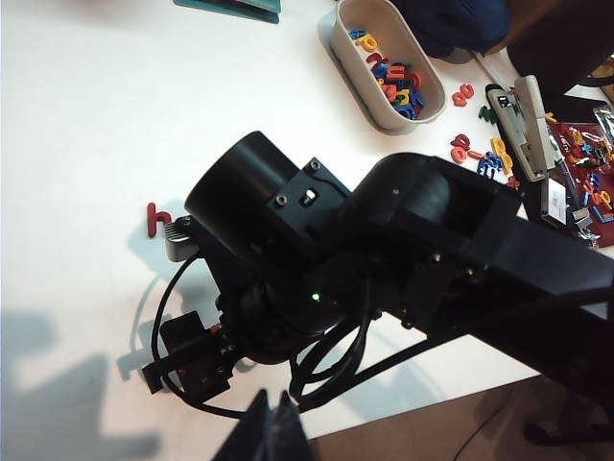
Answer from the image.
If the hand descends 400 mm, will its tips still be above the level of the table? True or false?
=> false
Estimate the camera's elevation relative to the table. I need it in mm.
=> 406
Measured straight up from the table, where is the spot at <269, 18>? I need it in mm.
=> 0
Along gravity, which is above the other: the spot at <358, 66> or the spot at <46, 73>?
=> spot at <358, 66>
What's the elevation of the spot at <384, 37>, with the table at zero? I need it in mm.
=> 16
